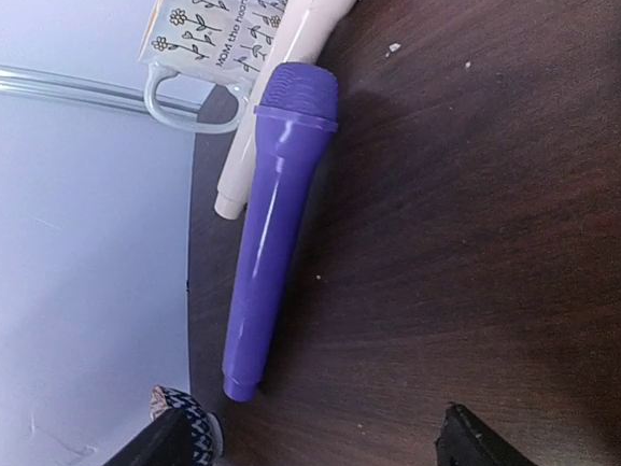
1. Could you work out the distance between point 231,11 and point 169,65? Report lengths in millimetres. Digits only.
59
2. Compute the depth of point 577,151 in camera coordinates. Report lengths in millimetres. Digits only.
103
3. Point 454,300 — depth? Report lengths in millimetres. Digits only.
141
4. When you look at this photo, can you tell me which of the two, point 154,318 or point 169,65, is positioned farther away from the camera that took it?
point 154,318
5. how far is point 72,74 from point 577,151 in real life
Report lengths in millimetres. Digits only.
591
6. How far into the scene is point 72,74, counting from the camera? Report lengths in millimetres. Digits only.
428
7. How far off is point 231,11 from whoever took this picture? Report lengths in millimetres. Digits only.
218
8. In this picture, how far from the camera is point 97,330? Report lengths in millimetres. Digits only.
413
